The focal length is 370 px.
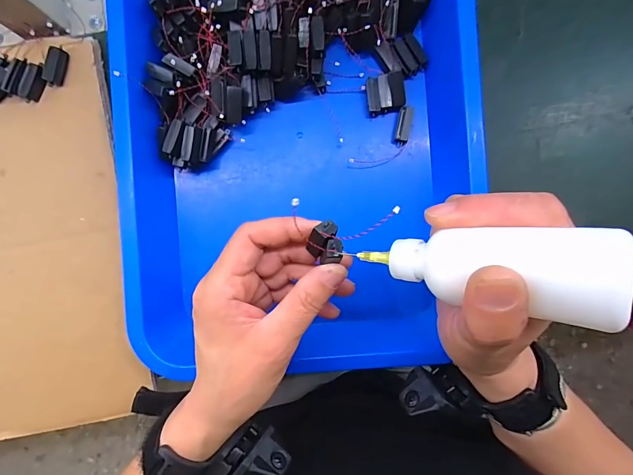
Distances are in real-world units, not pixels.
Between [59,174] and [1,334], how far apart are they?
0.464ft

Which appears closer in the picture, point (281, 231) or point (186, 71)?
point (281, 231)

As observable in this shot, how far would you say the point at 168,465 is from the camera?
8.94 inches

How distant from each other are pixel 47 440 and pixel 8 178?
1.084 m

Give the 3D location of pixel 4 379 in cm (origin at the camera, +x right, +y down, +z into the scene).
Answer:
(-25.3, 11.5, 29.8)

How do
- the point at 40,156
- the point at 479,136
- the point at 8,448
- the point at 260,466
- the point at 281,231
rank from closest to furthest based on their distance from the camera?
1. the point at 281,231
2. the point at 260,466
3. the point at 479,136
4. the point at 40,156
5. the point at 8,448

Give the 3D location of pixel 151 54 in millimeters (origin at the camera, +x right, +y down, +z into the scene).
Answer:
(-131, -146, 294)

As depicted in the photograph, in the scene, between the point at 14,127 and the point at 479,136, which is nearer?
the point at 479,136

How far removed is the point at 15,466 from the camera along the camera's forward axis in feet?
3.321

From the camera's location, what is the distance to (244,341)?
209 mm

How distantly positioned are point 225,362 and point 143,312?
3.94 inches

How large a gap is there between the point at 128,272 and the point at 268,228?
12.9 cm

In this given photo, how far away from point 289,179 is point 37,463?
4.056ft

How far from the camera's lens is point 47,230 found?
0.307 meters

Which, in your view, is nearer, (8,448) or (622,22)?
(622,22)

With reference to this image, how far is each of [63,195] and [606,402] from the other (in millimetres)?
1367

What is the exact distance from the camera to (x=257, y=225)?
212mm

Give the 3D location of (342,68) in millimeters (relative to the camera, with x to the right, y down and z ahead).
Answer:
(22, -143, 312)

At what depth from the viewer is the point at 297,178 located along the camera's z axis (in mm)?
312

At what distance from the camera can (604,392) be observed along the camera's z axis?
3.445 feet

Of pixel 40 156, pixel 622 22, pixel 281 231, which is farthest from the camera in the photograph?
pixel 622 22

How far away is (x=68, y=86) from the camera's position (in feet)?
1.001

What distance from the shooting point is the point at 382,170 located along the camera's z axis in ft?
1.025
